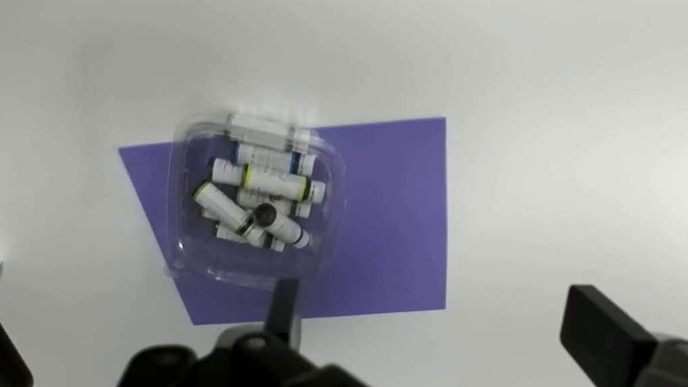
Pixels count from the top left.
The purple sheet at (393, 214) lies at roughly 54 cm from the camera.
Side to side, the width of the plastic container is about 18 cm.
